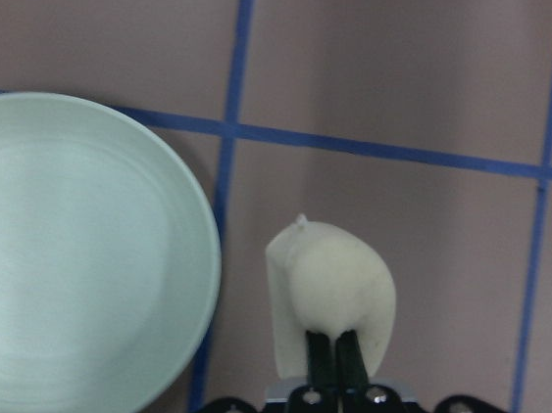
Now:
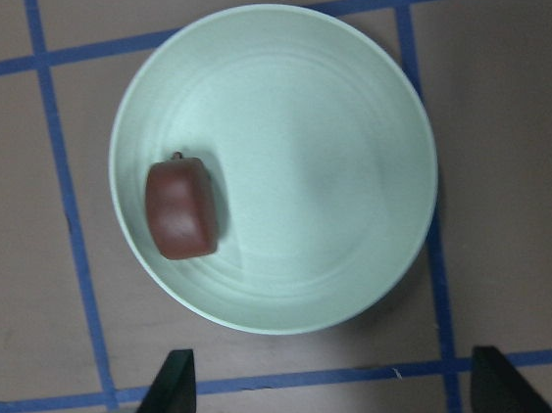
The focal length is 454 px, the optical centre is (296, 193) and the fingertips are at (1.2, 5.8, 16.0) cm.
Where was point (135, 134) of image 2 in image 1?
out of view
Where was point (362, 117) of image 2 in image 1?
[161, 229]
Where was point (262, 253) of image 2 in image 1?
[10, 350]
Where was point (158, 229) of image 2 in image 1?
out of view
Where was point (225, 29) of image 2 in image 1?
[38, 109]
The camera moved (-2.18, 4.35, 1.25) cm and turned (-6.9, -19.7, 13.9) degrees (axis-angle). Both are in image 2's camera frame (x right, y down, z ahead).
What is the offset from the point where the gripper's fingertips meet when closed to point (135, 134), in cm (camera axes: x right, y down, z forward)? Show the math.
In image 1: out of view, so can't triangulate
Estimated depth: about 28.6 cm
Right of the camera = (x - centre x) * depth / focal length = (135 - 296) * 28.6 / 454 = -10.1 cm
Down from the camera = (y - centre y) * depth / focal length = (134 - 193) * 28.6 / 454 = -3.7 cm
Offset = (right, down, depth) - fingertips = (-10.1, -3.7, 28.6) - (1.2, 5.8, 16.0) = (-11.3, -9.5, 12.6) cm
Would the fingertips close on that exact spot? no
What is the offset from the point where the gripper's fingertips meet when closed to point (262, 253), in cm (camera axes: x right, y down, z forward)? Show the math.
In image 1: (10, 350)
Lens distortion: small
Without the rotation = (10, 350) rotated by (6.9, 19.7, -13.9) degrees = (231, 313)
Disparity in y = 313 - 253 = 60 px
Pixels from centre = 313 - 193 = 120 px
Depth = (focal length * move down - pixels from centre * move ahead) / disparity = (454 * 4.35 - 120 * 1.25) / 60 = (1974.9 - 150) / 60 = 1824.9 / 60 = 30.4 cm
Right of the camera = (x - centre x) * depth / focal length = (262 - 296) * 30.4 / 454 = -2.3 cm
Down from the camera = (y - centre y) * depth / focal length = (253 - 193) * 30.4 / 454 = 4.0 cm
Offset = (right, down, depth) - fingertips = (-2.3, 4.0, 30.4) - (1.2, 5.8, 16.0) = (-3.5, -1.8, 14.4) cm
Would the fingertips close on that exact spot? no
